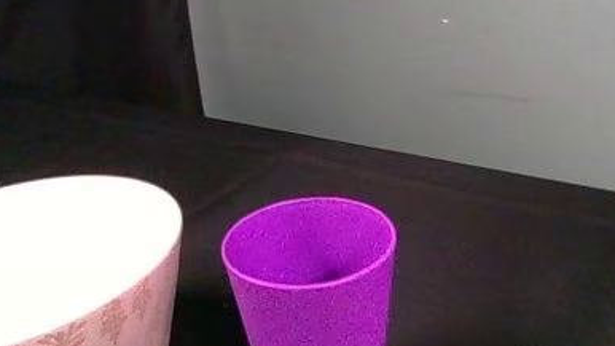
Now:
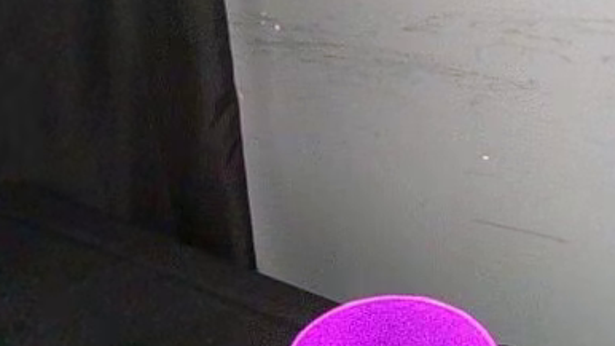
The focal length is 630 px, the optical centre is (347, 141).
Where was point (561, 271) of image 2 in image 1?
[525, 133]
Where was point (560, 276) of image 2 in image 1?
[523, 138]
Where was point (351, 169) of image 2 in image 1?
[309, 54]
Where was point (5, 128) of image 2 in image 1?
out of view
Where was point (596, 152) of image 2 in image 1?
out of view
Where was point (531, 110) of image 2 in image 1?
out of view
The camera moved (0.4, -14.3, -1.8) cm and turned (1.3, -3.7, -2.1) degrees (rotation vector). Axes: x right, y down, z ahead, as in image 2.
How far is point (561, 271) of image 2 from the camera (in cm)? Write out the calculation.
Match in image 1: (525, 133)
Lens distortion: small
With the camera's turn undone = (525, 133) rotated by (-1.3, 3.7, 2.1) degrees = (570, 155)
Disparity in y = 155 - 271 = -116 px
Pixels from centre = 155 - 141 = 14 px
Depth = (focal length * move down - pixels from centre * move ahead) / disparity = (630 * (-14.3) - 14 * (-1.8)) / (-116) = (-9009 - (-25.2)) / (-116) = -8983.8 / (-116) = 77.4 cm
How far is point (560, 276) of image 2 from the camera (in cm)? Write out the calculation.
Match in image 1: (523, 138)
Lens distortion: small
With the camera's turn undone = (523, 138) rotated by (-1.3, 3.7, 2.1) degrees = (568, 160)
Disparity in y = 160 - 276 = -116 px
Pixels from centre = 160 - 141 = 19 px
Depth = (focal length * move down - pixels from centre * move ahead) / disparity = (630 * (-14.3) - 19 * (-1.8)) / (-116) = (-9009 - (-34.2)) / (-116) = -8974.8 / (-116) = 77.4 cm
